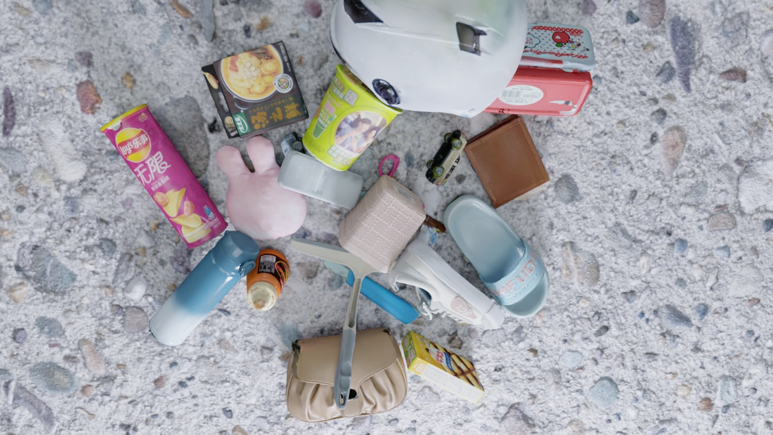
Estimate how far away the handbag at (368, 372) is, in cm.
92.2
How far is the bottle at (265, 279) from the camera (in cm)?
83.0
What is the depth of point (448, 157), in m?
0.837
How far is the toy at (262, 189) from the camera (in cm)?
83.4
